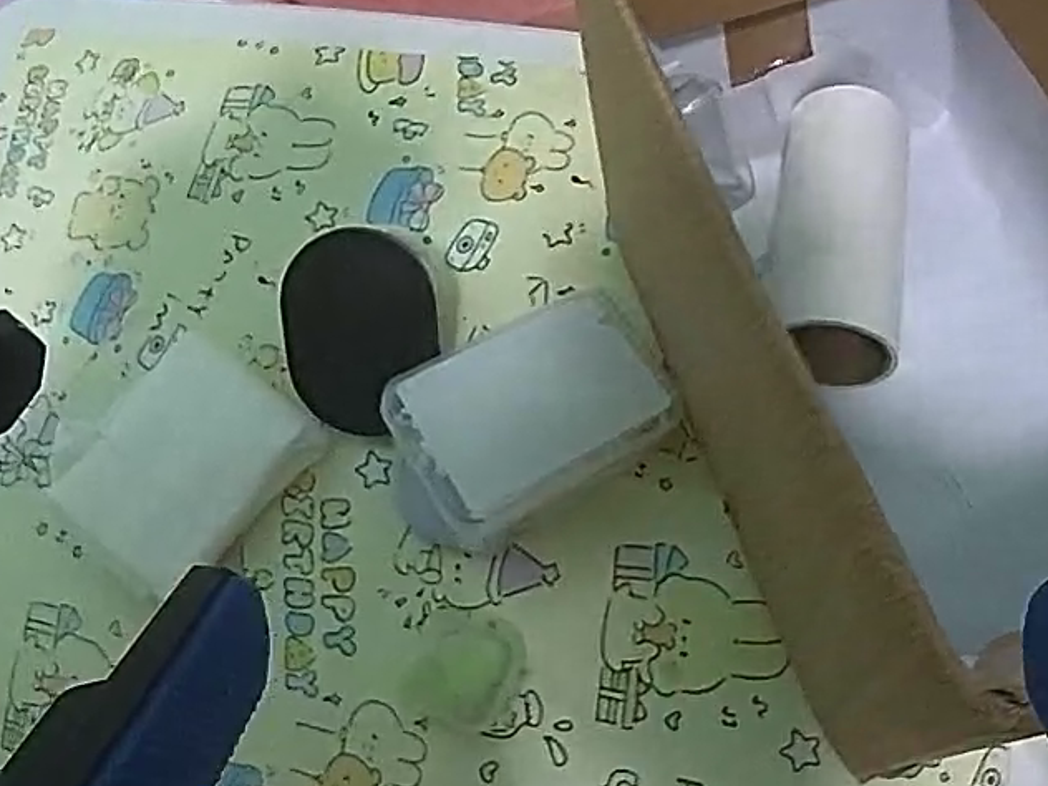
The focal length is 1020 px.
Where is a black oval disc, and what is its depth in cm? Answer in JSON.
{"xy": [360, 327], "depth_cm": 30.6}
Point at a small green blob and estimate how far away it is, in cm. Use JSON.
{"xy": [458, 675], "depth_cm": 29.0}
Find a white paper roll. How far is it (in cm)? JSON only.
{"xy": [838, 228], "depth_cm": 30.3}
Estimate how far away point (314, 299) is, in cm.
30.5
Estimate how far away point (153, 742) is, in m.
0.083
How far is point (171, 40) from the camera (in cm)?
37.0
